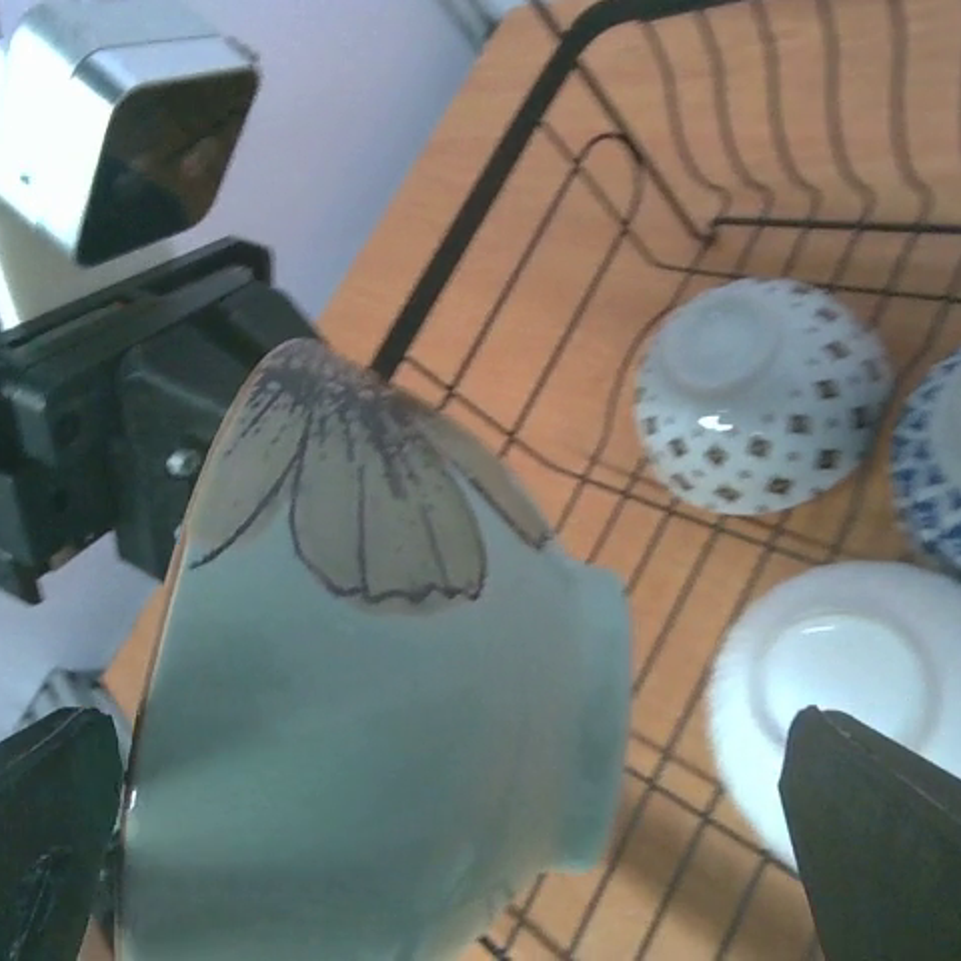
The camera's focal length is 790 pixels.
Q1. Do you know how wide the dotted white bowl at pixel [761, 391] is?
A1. I'd say 109 millimetres.

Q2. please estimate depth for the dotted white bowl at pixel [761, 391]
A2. 327 millimetres.

